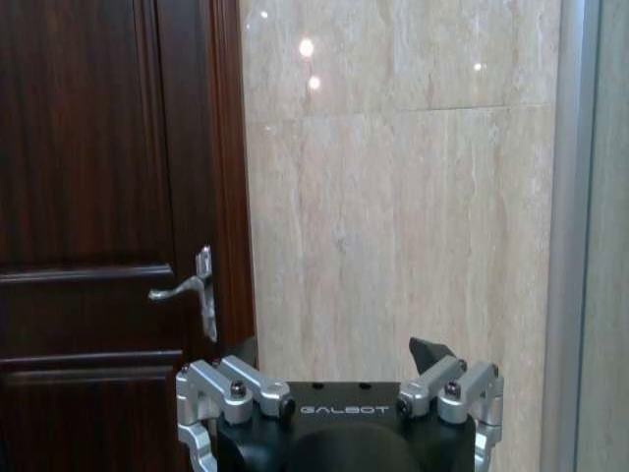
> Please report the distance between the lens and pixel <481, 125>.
50.9 centimeters
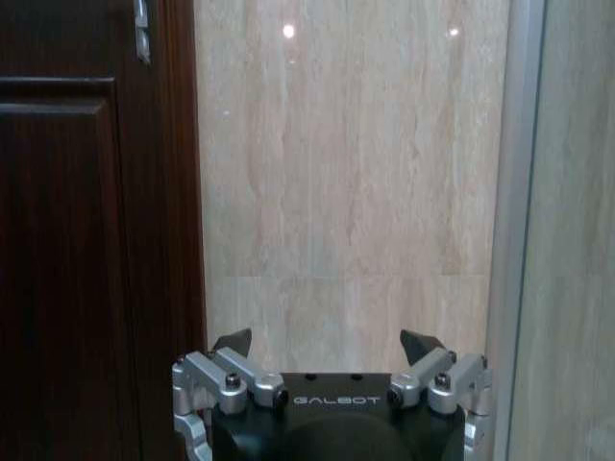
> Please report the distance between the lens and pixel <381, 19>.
48.8 centimeters
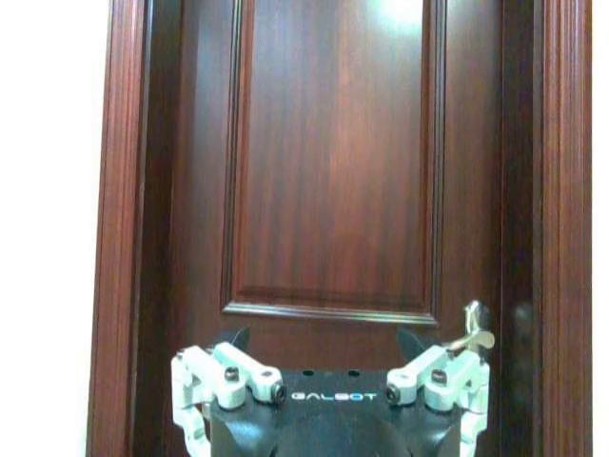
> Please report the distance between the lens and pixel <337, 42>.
62.5 centimeters
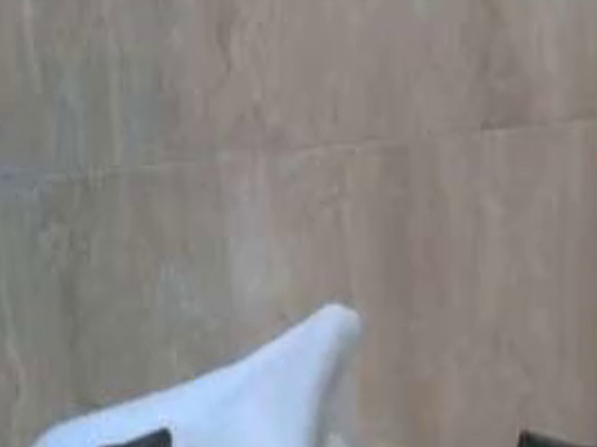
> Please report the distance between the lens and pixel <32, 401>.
45.2 centimeters
